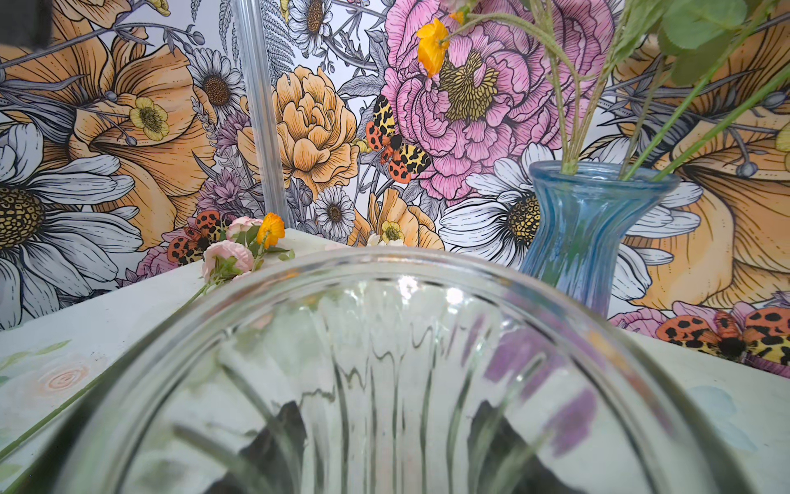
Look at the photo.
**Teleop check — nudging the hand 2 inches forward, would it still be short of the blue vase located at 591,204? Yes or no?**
yes

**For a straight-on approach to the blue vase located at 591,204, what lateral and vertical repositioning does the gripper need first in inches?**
right 5.9 inches, up 1.2 inches

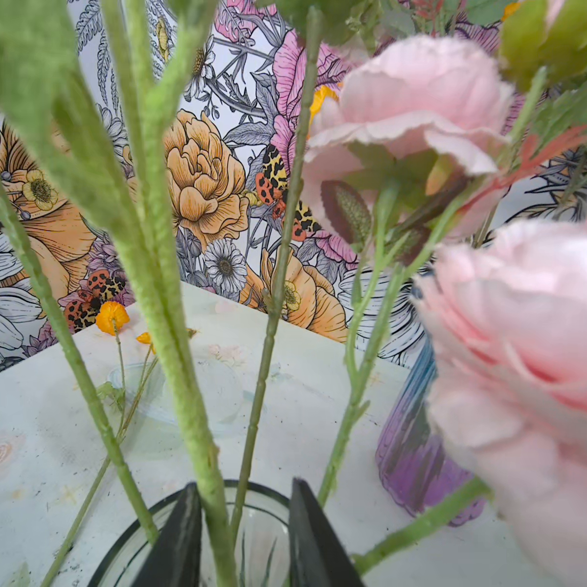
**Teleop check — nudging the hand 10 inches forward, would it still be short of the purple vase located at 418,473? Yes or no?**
no

